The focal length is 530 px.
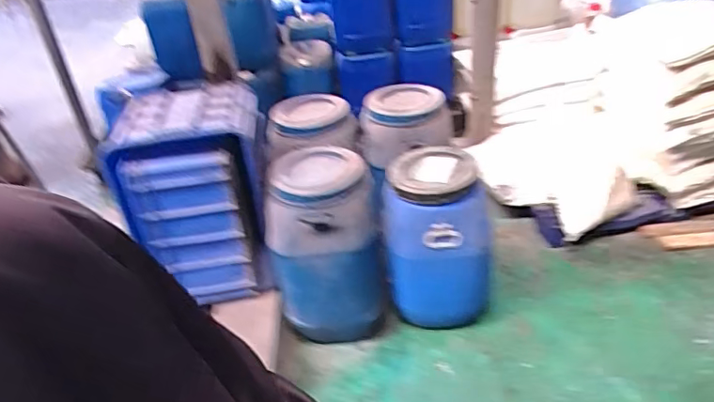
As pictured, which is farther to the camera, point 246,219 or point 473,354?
point 473,354

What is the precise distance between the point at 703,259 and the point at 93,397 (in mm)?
2337

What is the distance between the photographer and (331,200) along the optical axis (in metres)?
1.506

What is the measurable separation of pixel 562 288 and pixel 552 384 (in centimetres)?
40.8

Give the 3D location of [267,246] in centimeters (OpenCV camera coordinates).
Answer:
(-26.6, 13.5, 156.8)

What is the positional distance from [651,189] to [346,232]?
1.449 metres

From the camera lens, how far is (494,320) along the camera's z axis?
182.2cm

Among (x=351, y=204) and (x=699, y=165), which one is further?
(x=699, y=165)

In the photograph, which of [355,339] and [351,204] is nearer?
[351,204]

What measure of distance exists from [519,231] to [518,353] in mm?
645

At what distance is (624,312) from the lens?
1842 millimetres

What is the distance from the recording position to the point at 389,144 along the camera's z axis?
6.271 ft

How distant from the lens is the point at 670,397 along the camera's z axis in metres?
1.548

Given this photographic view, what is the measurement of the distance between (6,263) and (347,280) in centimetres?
145.9

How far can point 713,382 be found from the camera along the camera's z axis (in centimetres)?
159.7

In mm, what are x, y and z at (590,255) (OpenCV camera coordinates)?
(936, 217, 2123)

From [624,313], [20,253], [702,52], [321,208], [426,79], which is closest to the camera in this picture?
[20,253]

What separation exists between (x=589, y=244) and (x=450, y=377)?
88.1 cm

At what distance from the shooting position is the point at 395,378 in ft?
5.647

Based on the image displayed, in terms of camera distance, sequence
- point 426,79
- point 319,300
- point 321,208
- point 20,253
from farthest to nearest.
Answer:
point 426,79 > point 319,300 > point 321,208 > point 20,253

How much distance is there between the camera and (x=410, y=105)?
6.185 feet

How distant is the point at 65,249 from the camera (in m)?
0.195

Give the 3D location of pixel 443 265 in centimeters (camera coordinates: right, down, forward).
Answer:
(27.0, 20.0, 164.5)
